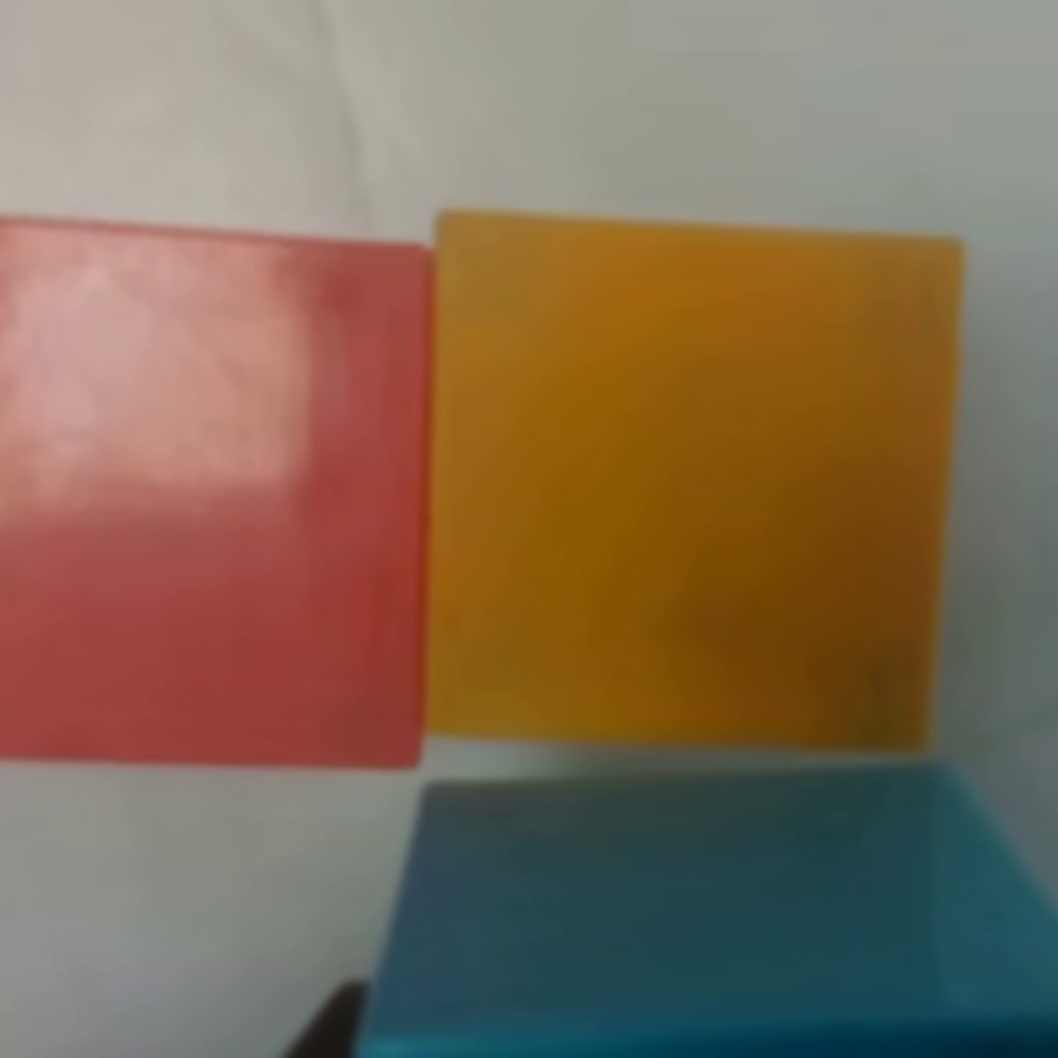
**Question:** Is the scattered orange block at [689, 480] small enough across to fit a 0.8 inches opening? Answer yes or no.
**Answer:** No

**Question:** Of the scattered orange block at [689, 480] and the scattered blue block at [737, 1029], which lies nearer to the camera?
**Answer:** The scattered blue block

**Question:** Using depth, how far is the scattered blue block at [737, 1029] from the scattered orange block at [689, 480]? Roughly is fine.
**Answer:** About 2 inches

